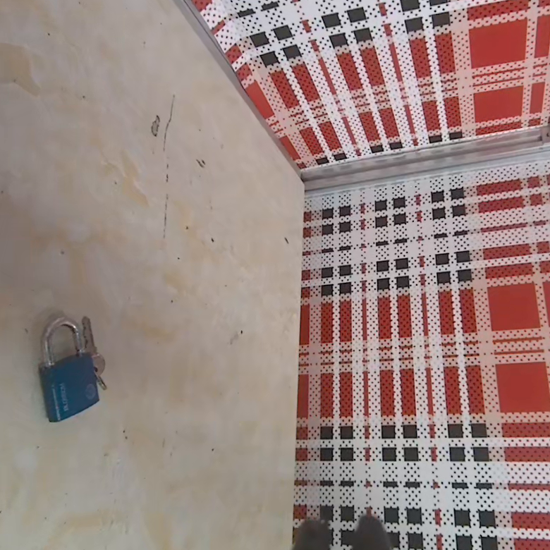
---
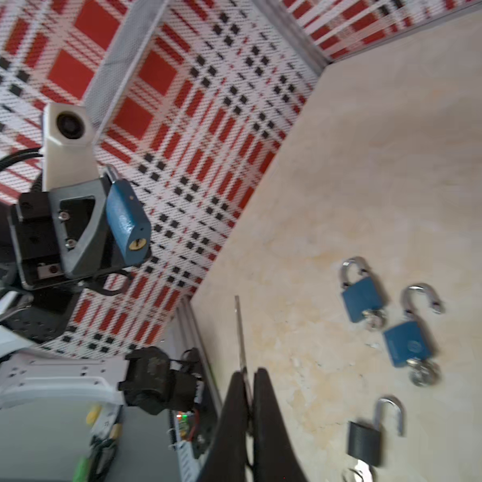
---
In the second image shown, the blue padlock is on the right.
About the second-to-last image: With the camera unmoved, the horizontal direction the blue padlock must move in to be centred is right.
